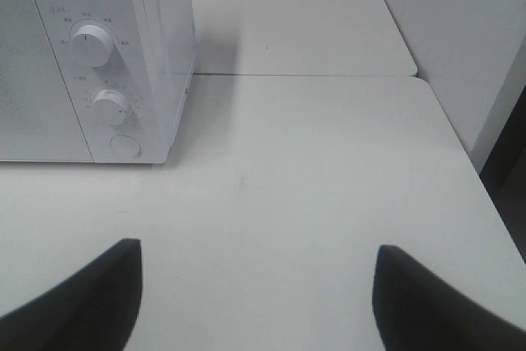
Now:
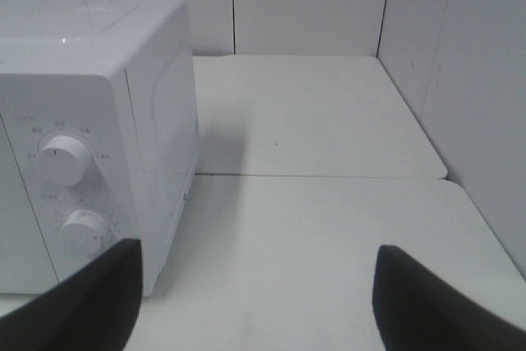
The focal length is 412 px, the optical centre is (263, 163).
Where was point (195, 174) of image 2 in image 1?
[193, 73]
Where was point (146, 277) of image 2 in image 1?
[160, 148]
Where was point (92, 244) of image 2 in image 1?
[118, 117]
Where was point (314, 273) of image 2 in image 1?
[295, 149]
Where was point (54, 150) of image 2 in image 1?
[85, 35]
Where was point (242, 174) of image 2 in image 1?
[235, 74]
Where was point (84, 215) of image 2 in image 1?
[109, 93]
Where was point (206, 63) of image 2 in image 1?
out of view
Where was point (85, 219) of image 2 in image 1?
[110, 95]
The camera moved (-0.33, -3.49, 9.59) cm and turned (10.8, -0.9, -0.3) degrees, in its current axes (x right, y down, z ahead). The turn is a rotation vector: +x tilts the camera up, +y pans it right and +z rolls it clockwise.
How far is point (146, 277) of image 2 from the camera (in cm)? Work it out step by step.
Same point in image 1: (160, 148)
Lens distortion: small
With the camera's turn undone = (160, 148) rotated by (-10.8, 0.9, 0.3) degrees = (166, 226)
Disparity in y = 226 - 277 = -51 px
Pixels from centre = 226 - 163 = 63 px
Depth = (focal length * move down - pixels from centre * move ahead) / disparity = (412 * (-3.49) - 63 * 9.59) / (-51) = (-1437.88 - 604.17) / (-51) = -2042.05 / (-51) = 40.0 cm
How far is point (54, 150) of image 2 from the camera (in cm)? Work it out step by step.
Same point in image 1: (85, 35)
Lens distortion: small
With the camera's turn undone = (85, 35) rotated by (-10.8, 0.9, 0.3) degrees = (100, 116)
Disparity in x = 100 - 54 = 46 px
Pixels from centre = 100 - 263 = -163 px
Depth = (focal length * move right - pixels from centre * move ahead) / disparity = (412 * (-0.33) - (-163) * 9.59) / 46 = (-135.96 - (-1563.17)) / 46 = 1427.21 / 46 = 31.0 cm
